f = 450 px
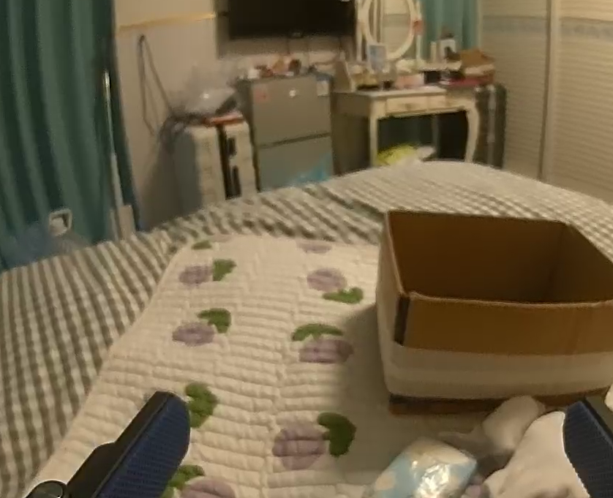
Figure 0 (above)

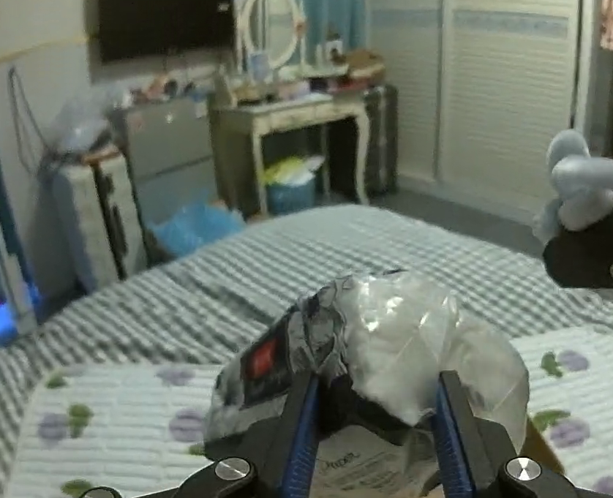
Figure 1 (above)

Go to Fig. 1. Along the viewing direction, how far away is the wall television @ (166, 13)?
1.90 m
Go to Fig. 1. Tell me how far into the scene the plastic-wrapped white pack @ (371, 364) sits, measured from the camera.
0.11 m
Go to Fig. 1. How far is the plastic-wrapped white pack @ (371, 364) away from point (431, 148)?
2.74 m
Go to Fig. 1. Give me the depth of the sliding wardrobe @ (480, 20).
2.10 m
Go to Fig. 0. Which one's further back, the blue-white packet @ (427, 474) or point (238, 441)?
Point (238, 441)
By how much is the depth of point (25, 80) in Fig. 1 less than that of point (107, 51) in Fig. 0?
0.27 m
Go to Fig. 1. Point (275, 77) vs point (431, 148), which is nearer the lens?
Point (275, 77)
